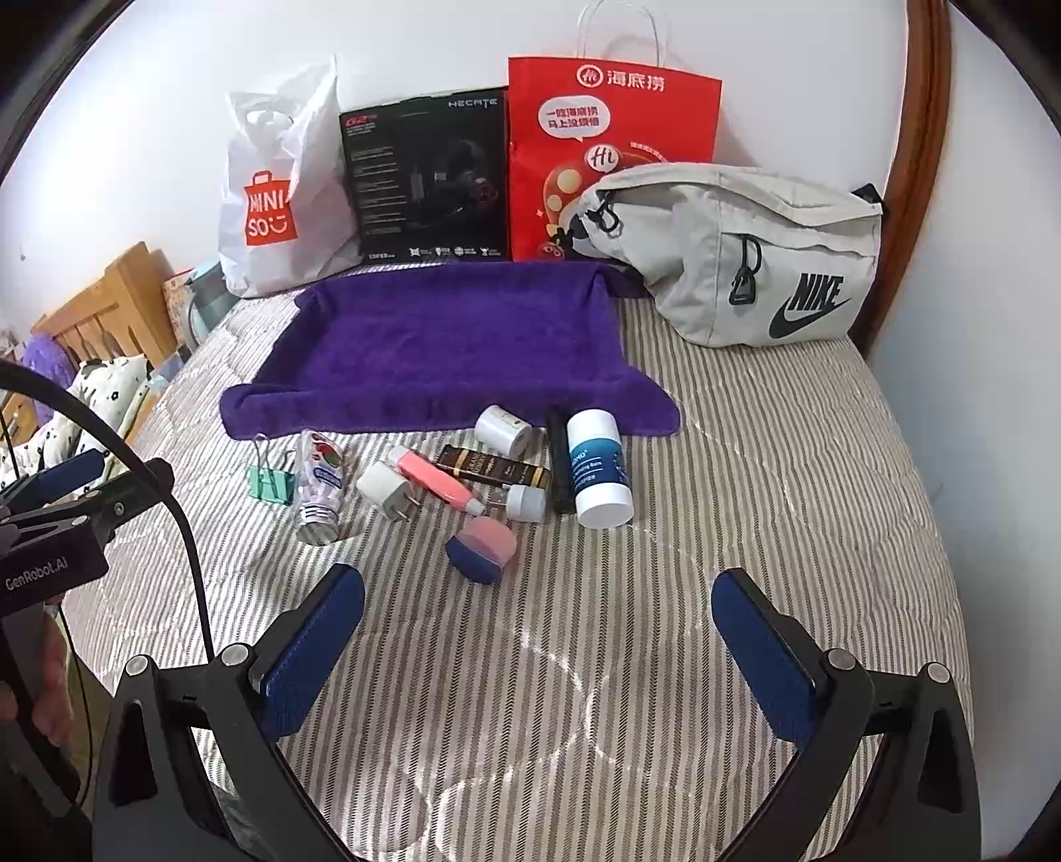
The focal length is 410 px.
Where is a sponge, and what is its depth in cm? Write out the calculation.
Location: (481, 546)
Opposite edges: (461, 572), (507, 526)
Size in the image = sqrt((507 - 461)^2 + (572 - 526)^2) = 65 px
Actual size ≈ 4.0 cm
Depth = focal length * actual size / size in the image = 410 * 4.0 / 65 = 25.2 cm
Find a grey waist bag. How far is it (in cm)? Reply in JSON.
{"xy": [737, 252], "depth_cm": 29.9}
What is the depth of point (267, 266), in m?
0.424
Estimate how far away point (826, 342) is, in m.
0.406
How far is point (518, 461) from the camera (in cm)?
29.7
